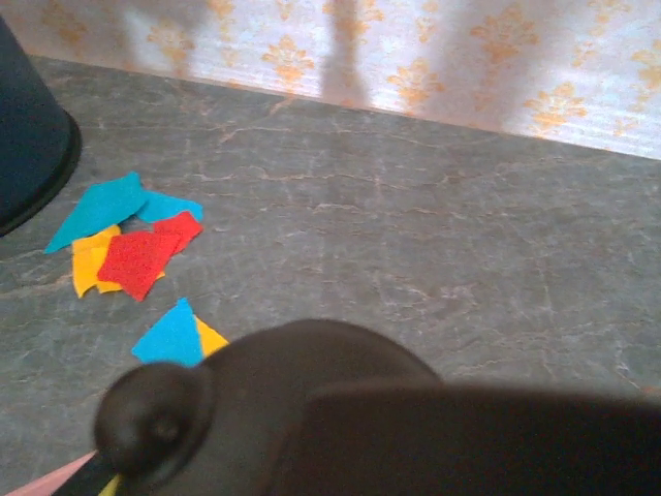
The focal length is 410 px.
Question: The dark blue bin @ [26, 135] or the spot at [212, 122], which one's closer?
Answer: The dark blue bin @ [26, 135].

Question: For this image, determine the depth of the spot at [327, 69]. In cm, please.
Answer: About 43.9 cm.

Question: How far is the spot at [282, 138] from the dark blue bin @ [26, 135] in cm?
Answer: About 22.4 cm.

